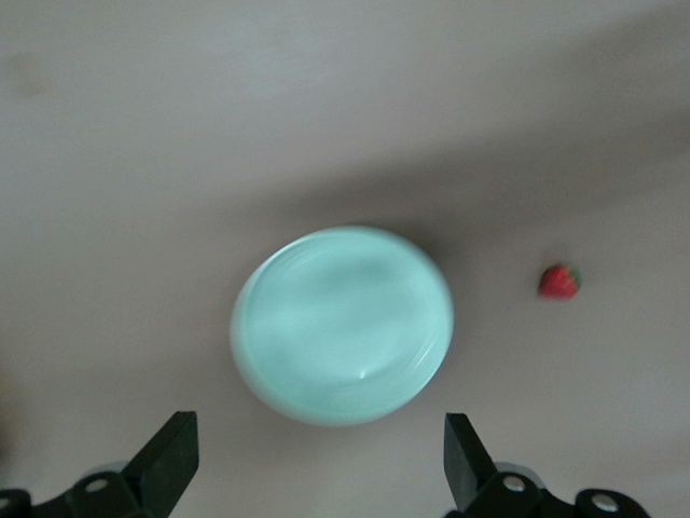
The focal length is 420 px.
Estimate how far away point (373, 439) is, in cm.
46.1
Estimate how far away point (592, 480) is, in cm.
50.7
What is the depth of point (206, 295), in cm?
39.2
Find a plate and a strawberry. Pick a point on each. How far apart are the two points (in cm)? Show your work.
Plate: at (341, 328), depth ≈ 41.0 cm
Strawberry: at (559, 283), depth ≈ 40.8 cm
Offset across the image ≈ 21.8 cm
Depth offset = 41.0 - 40.8 = 0.2 cm
Total distance = √(offset across the image² + depth offset²) = √(21.8² + 0.2²) = 21.8 cm
